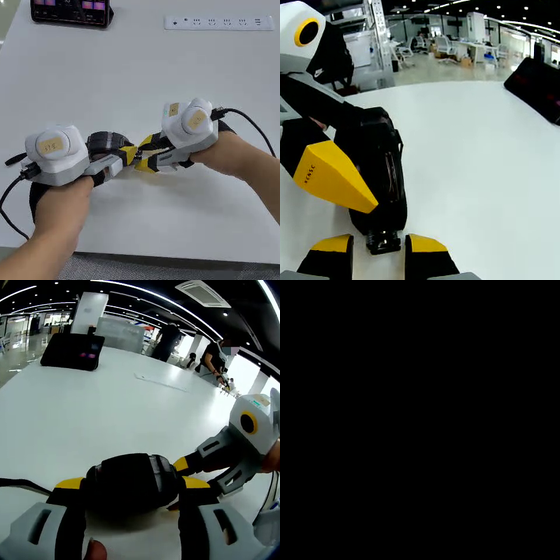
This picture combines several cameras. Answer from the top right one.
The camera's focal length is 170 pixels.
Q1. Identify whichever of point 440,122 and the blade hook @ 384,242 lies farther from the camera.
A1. point 440,122

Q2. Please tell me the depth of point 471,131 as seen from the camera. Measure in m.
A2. approx. 0.263 m

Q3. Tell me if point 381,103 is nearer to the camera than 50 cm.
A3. yep

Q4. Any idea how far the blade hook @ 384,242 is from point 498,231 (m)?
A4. approx. 0.107 m

